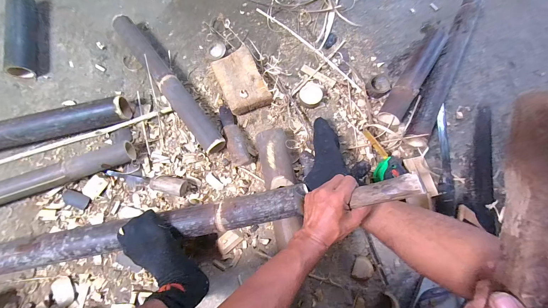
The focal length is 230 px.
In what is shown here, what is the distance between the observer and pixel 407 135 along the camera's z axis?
1.962 feet

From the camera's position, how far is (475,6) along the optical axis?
0.66m

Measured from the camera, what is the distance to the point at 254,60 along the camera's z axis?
0.64 metres

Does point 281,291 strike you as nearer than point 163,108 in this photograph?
Yes

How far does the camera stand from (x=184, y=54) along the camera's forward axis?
67.5 cm

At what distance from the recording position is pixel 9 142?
1.845 ft

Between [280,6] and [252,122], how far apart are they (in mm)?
384

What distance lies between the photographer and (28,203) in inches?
22.61

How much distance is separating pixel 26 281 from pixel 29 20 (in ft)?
2.22

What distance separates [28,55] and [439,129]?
1.12 metres

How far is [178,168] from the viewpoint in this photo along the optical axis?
1.973 ft

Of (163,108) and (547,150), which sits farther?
(163,108)

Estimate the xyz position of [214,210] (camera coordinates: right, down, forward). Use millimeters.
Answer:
(-127, 122, 501)

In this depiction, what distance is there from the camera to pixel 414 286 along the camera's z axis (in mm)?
531

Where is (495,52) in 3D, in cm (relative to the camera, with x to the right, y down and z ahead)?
(65.9, -30.2, 69.4)

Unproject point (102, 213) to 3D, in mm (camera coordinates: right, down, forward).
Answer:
(-429, 149, 583)

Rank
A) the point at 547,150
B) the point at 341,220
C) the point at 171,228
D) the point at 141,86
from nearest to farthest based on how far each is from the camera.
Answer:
the point at 547,150, the point at 341,220, the point at 171,228, the point at 141,86

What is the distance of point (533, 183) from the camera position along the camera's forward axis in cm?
19.6

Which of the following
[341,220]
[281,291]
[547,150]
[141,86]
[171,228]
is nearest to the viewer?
[547,150]

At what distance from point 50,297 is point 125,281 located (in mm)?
173

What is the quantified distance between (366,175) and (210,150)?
404mm

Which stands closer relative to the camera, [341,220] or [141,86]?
[341,220]

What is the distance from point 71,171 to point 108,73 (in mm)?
285
